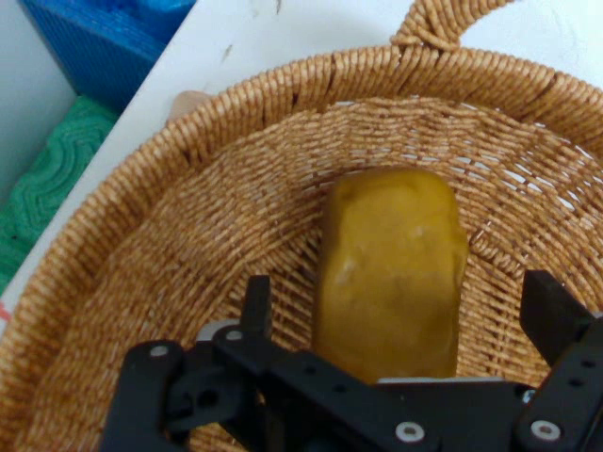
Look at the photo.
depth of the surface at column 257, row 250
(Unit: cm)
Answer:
I'd estimate 23.4 cm.
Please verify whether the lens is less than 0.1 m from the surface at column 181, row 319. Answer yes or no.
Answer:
No
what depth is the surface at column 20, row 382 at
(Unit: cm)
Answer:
16.2 cm from the camera.
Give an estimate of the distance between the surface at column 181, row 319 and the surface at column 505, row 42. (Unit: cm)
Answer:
They're about 21.8 cm apart.
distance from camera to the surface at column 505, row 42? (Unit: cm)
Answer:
It's about 30.2 cm away.
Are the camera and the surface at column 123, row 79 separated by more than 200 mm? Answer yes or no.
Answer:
Yes
